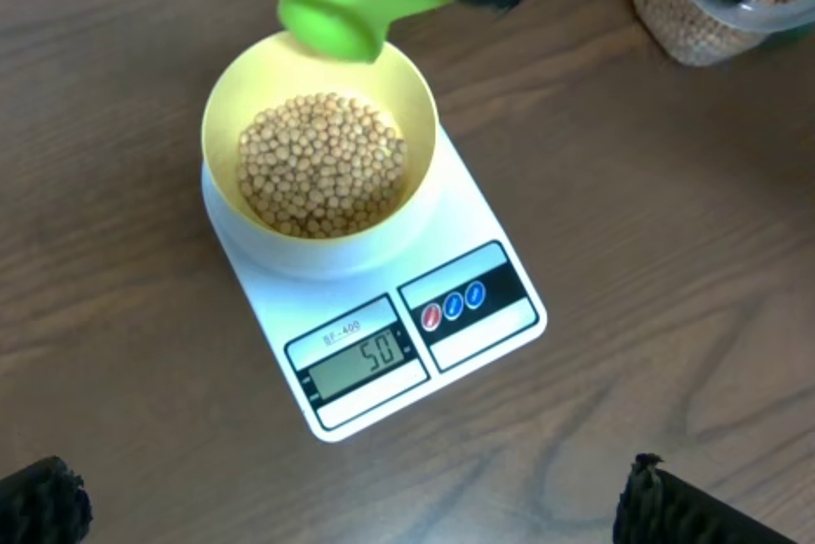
Operator: The round pale yellow bowl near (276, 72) sideways from the fingers: how far? Give it in mm.
Robot: 44 mm to the left.
Operator: how far in front of the tool tip is the round pale yellow bowl, along the approach
Give it in mm.
Robot: 262 mm in the pointing direction.
Operator: What's the spacing between the jaw tips and the white scale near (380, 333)? Give it in mm.
Robot: roughly 230 mm
